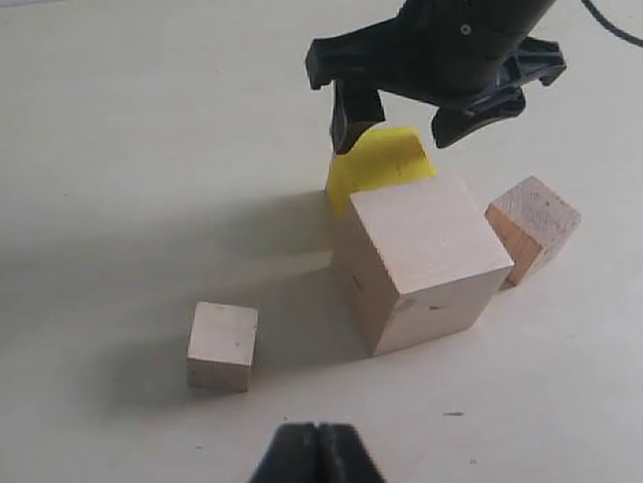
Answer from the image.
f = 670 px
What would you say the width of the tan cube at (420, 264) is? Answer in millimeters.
around 111 mm
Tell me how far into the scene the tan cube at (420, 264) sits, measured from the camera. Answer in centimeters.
around 40.2 cm
